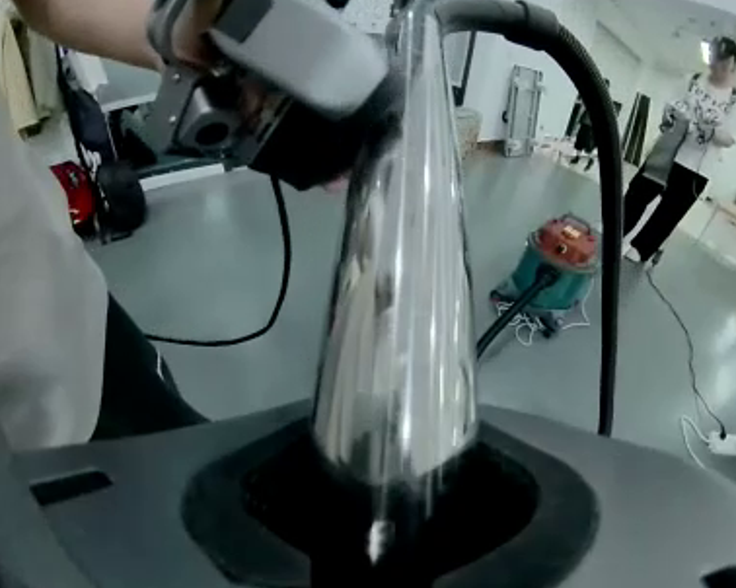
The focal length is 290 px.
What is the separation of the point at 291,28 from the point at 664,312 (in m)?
2.212

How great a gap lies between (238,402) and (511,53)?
3.975m

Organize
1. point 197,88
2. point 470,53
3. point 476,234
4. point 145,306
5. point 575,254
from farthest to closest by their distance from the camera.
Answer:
point 470,53
point 476,234
point 145,306
point 575,254
point 197,88

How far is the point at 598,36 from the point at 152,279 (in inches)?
255.91

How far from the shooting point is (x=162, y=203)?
1.899 m

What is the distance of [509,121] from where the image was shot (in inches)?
118.08

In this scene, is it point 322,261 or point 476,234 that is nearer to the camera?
point 322,261

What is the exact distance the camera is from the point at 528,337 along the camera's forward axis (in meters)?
1.186

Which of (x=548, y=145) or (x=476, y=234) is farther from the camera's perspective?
(x=548, y=145)

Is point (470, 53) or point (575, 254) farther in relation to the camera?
point (470, 53)

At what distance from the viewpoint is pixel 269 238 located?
1.648 metres

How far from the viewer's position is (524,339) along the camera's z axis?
3.877ft

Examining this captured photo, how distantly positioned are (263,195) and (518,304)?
1.845m

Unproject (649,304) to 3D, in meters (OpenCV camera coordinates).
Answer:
(1.695, 0.120, 1.348)

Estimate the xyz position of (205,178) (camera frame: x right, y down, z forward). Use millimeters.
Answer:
(-1408, -951, 2241)

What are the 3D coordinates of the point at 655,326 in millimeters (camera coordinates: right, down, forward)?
(1591, 234, 1227)

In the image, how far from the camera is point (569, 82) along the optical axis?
10.344 ft

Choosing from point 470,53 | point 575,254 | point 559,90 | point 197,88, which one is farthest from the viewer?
point 559,90

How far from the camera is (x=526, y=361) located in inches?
43.46

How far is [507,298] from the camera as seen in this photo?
4.257 feet

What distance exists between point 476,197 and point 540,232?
1.218 meters

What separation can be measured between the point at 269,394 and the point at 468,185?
7.427 feet

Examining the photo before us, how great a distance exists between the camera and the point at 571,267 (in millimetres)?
1001
